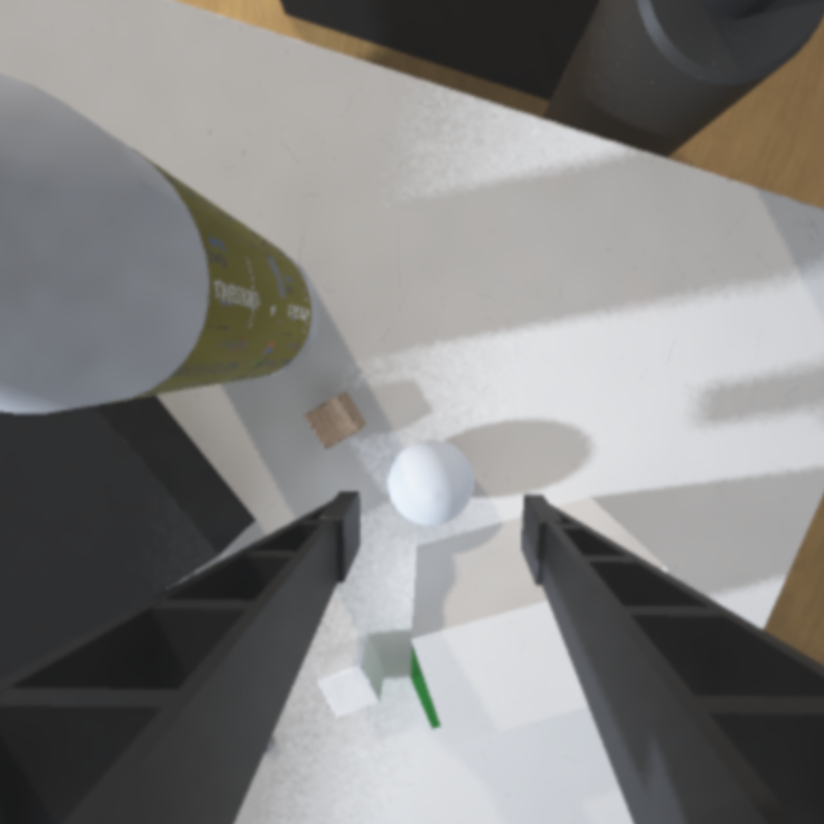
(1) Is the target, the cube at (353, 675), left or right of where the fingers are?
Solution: left
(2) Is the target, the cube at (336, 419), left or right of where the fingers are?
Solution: left
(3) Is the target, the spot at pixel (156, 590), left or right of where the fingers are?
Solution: left
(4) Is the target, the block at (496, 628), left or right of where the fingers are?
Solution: right
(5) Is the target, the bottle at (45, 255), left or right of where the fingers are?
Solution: left
